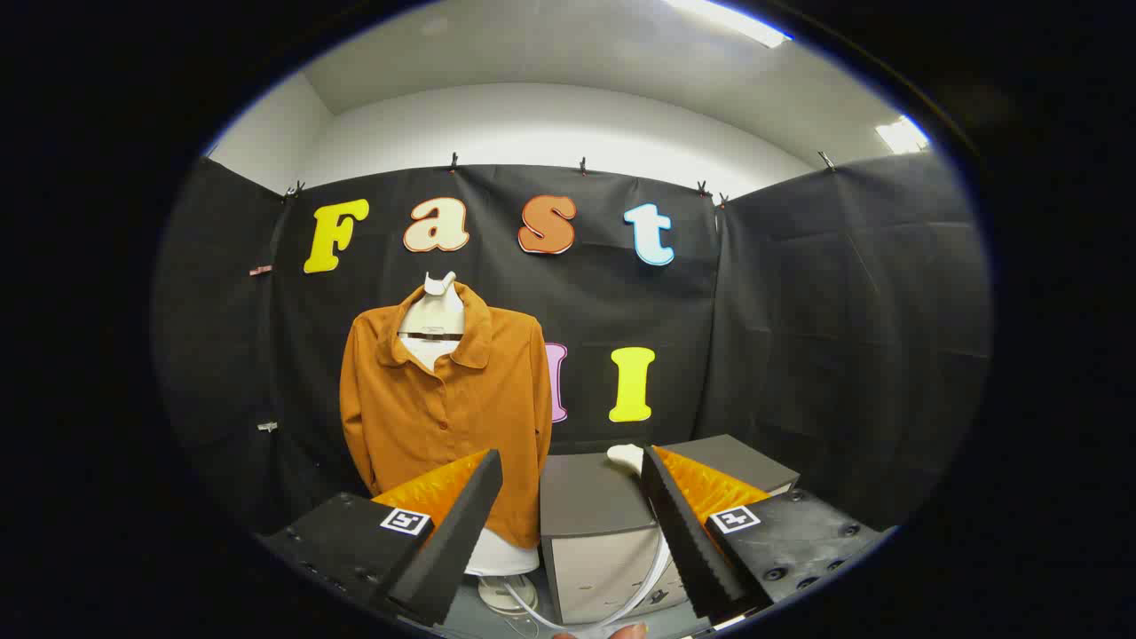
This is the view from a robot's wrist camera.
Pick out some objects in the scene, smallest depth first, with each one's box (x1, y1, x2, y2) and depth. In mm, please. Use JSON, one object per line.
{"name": "orange shirt", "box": [340, 282, 552, 548], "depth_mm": 474}
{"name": "white plastic object", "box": [398, 272, 465, 335], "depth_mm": 520}
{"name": "yellow letter", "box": [404, 197, 469, 252], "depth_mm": 882}
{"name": "brown letter s", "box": [518, 195, 576, 254], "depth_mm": 964}
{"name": "black curtain", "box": [271, 166, 718, 517], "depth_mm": 1004}
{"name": "yellow letter", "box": [609, 347, 655, 422], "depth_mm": 1027}

